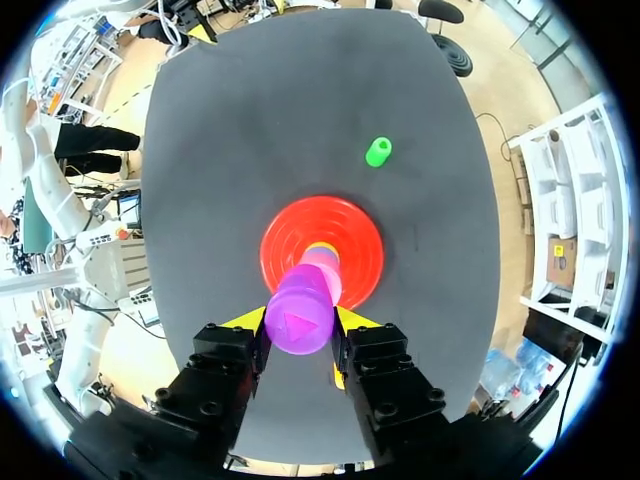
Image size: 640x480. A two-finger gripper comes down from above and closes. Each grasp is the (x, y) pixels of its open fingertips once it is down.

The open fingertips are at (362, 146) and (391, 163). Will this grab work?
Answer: Yes

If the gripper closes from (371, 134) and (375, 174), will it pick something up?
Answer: Yes

